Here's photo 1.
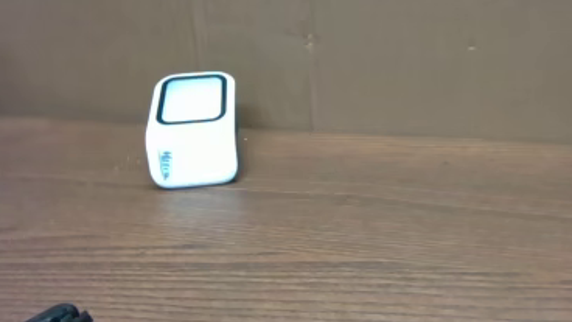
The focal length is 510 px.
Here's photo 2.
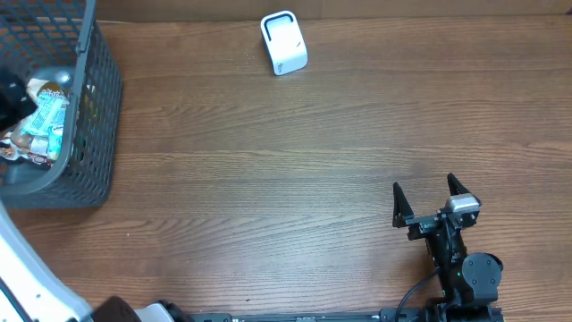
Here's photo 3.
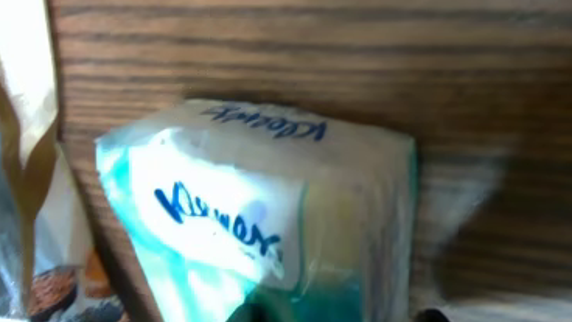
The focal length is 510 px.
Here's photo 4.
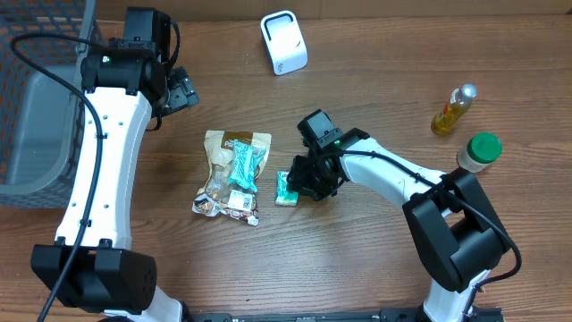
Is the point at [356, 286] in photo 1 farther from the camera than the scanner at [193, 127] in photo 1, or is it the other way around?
I'd go with the scanner at [193, 127] in photo 1.
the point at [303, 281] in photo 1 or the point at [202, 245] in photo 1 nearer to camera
It's the point at [303, 281] in photo 1.
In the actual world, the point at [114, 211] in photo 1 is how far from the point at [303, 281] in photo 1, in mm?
About 223 millimeters, straight-line.
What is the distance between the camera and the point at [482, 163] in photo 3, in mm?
It's about 80 millimeters away.
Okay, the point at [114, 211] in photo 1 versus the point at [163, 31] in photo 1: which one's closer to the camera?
The closer one is the point at [114, 211] in photo 1.
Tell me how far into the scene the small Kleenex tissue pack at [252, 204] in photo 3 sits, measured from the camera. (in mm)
Maybe 80 millimeters.
